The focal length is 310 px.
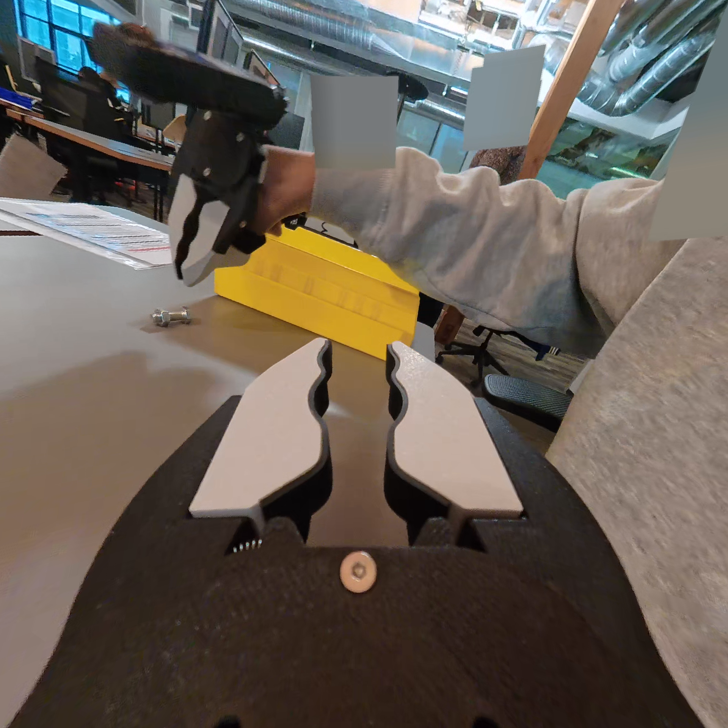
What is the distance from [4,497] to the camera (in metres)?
0.15

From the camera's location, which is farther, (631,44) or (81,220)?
(631,44)

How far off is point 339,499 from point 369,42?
5.81m

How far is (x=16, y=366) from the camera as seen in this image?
216 millimetres

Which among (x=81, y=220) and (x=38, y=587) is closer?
(x=38, y=587)

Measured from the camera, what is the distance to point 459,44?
3525 mm

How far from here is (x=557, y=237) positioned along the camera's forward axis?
0.31m

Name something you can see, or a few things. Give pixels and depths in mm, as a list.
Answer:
- grey tabletop (79, 393): 214 mm
- yellow box (314, 303): 404 mm
- bolt (171, 316): 328 mm

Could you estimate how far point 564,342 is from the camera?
35.8 cm

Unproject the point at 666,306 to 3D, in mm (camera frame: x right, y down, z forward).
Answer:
(204, -39, 205)

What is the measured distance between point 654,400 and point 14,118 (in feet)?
9.91

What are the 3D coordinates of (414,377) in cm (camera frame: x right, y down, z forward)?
(1.7, 0.5, 10.2)

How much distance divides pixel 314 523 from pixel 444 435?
0.466 feet

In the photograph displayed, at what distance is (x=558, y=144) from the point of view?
464.3cm

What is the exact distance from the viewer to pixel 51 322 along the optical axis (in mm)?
269

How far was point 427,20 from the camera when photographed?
11.043ft

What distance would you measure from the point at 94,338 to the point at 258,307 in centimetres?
18.9
